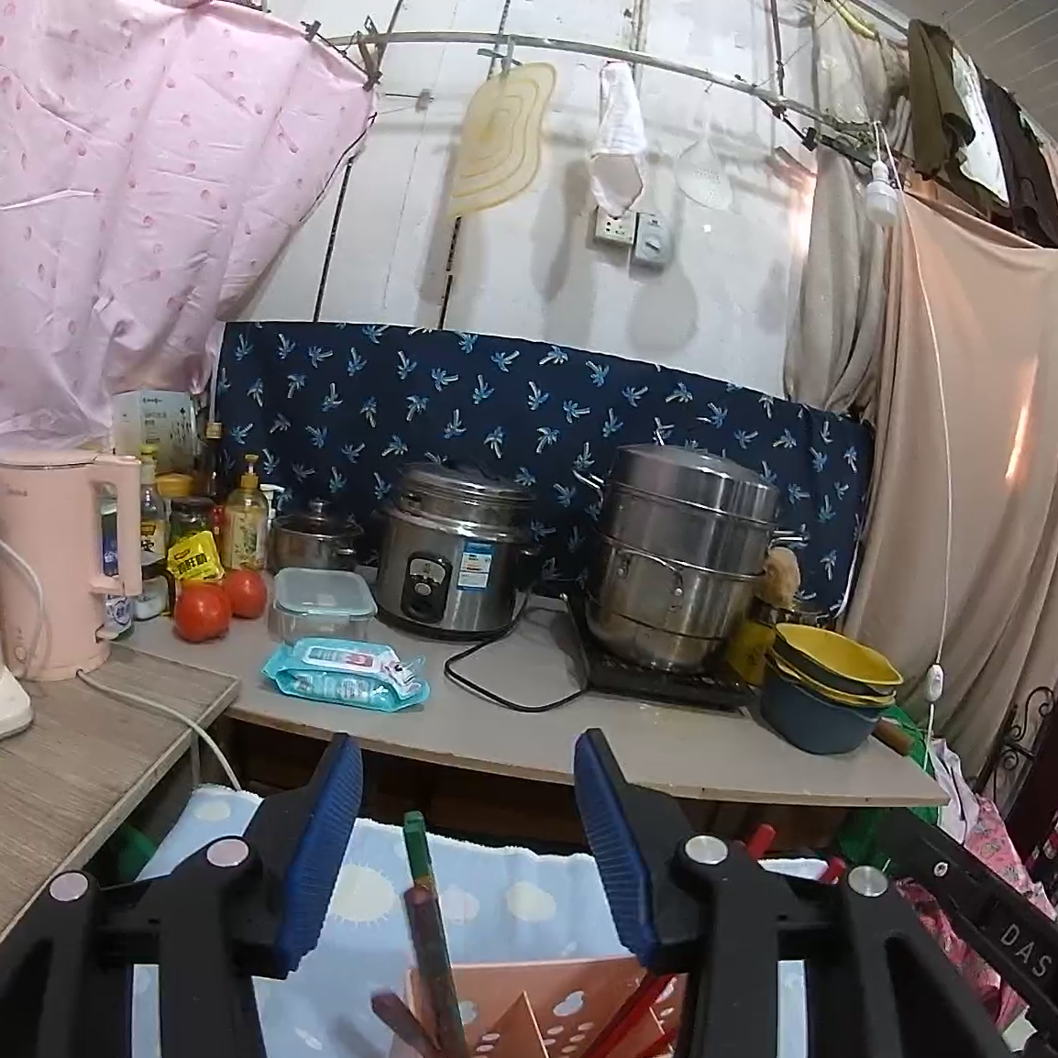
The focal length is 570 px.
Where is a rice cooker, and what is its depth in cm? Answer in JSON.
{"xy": [455, 550], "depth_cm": 85.1}
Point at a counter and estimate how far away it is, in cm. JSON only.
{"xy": [556, 725], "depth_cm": 70.2}
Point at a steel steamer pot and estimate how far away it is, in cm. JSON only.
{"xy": [684, 550], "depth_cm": 75.5}
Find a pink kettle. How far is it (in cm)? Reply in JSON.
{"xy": [66, 565], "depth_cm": 48.8}
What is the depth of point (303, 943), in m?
0.067
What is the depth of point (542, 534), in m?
1.152
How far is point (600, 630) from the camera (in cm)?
86.7
